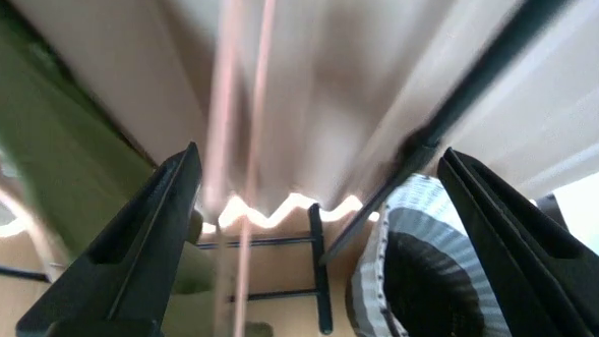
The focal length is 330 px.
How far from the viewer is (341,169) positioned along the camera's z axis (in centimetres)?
81.4

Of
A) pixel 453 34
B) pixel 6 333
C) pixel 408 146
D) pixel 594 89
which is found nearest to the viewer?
pixel 408 146

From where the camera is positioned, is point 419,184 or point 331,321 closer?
point 419,184

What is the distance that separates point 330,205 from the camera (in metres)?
1.05

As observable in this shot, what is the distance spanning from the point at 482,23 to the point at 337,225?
0.77 m

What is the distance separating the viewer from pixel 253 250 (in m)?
1.04

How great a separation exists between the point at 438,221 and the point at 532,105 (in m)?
0.32

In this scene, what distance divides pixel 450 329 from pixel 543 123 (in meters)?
0.58

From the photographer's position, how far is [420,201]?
75.7 cm

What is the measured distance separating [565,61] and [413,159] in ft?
1.28

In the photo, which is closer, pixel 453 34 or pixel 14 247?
pixel 453 34

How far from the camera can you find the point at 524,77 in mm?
531

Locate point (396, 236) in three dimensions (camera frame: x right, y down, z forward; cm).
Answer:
(26.6, 18.9, 90.7)

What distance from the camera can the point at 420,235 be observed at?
877 mm

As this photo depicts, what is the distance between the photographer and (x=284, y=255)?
3.421 feet

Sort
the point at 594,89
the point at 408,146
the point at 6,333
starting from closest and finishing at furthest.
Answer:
the point at 408,146, the point at 594,89, the point at 6,333

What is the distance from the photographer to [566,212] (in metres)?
1.07

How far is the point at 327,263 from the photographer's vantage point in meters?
1.04

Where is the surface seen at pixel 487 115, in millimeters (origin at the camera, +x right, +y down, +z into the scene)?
(358, -100, 630)

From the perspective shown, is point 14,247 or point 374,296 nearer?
point 374,296

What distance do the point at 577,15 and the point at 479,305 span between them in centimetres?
72.6

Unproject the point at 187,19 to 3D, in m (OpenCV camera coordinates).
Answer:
(-0.129, -0.171, 0.381)

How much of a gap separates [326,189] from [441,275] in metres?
0.40
